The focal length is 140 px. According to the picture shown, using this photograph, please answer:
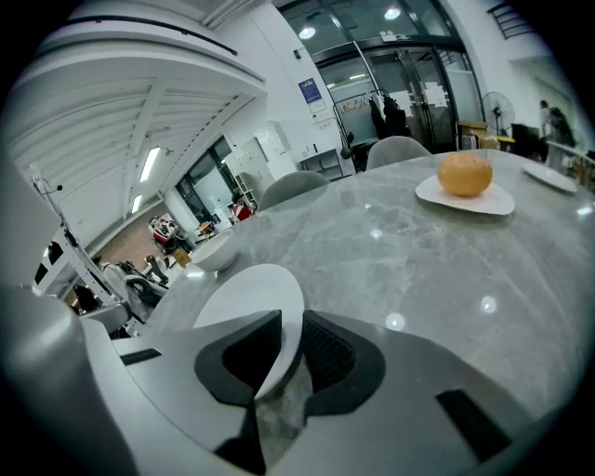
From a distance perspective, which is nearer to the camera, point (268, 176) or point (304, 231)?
point (304, 231)

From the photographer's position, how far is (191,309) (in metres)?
0.198

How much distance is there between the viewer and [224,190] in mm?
3757

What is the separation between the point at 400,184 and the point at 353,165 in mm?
2780

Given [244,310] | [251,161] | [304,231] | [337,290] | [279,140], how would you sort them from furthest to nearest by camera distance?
[251,161]
[279,140]
[304,231]
[244,310]
[337,290]

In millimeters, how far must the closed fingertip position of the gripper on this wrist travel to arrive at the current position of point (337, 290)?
53

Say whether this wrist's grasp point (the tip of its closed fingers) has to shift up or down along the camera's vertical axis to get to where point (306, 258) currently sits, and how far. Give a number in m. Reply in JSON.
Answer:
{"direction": "up", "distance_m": 0.031}

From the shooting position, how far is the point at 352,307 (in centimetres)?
10.6

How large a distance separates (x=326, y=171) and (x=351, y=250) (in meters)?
2.879

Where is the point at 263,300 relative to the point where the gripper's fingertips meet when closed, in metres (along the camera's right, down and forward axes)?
(-0.025, 0.011, 0.038)

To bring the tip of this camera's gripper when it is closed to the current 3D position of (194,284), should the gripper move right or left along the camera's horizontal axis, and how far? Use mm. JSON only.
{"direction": "left", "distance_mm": 209}

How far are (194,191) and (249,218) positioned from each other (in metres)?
5.044

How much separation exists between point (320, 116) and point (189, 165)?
4004 millimetres

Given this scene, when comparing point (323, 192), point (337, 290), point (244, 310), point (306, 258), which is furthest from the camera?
point (323, 192)

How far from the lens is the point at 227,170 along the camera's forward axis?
3479 mm

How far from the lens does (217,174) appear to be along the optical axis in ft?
11.574

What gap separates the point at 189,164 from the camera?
3381 mm

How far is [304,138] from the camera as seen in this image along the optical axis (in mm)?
2370

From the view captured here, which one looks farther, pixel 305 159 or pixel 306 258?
pixel 305 159

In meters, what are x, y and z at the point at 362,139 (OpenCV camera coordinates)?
(1.346, -2.004, 2.227)

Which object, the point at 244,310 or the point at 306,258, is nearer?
the point at 244,310

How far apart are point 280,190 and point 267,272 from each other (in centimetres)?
40.3

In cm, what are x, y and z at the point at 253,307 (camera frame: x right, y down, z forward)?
(-4.5, 7.3, 14.6)

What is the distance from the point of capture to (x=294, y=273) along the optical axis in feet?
0.551

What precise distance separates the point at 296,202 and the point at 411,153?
0.664 meters

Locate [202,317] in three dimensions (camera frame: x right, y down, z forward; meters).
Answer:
(-0.113, 0.094, 0.144)

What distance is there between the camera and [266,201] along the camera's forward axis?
1.685ft
